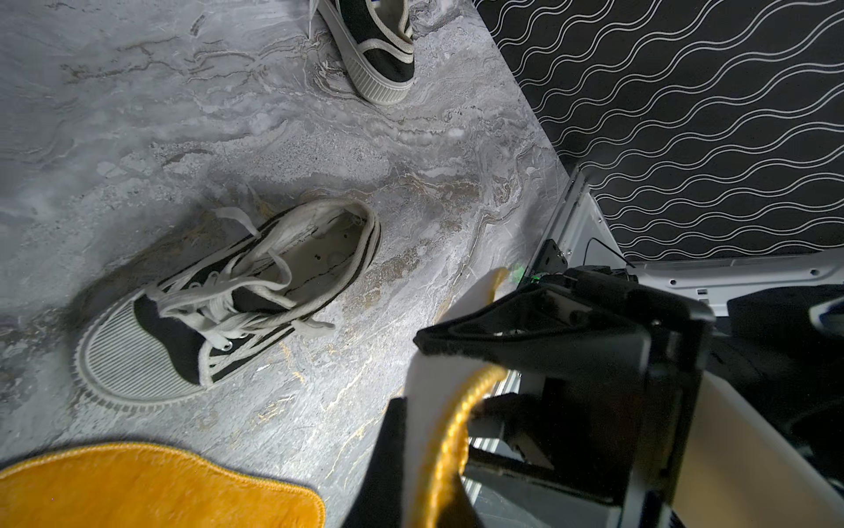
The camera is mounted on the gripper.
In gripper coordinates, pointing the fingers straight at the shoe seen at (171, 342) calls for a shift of 17.4 cm left and 6.2 cm down.
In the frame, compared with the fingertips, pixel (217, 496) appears lower.
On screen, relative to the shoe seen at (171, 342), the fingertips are lower.
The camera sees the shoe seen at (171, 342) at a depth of 21.0 cm.
